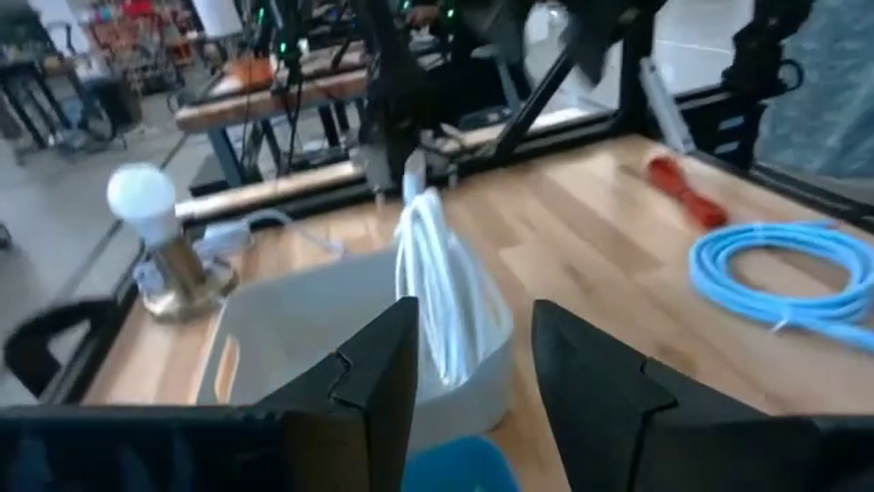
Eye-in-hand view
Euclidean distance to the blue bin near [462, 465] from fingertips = 14.9 cm
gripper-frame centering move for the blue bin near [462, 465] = right 0.1 cm, down 12.7 cm
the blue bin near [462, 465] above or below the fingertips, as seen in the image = below
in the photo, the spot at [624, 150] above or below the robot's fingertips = above
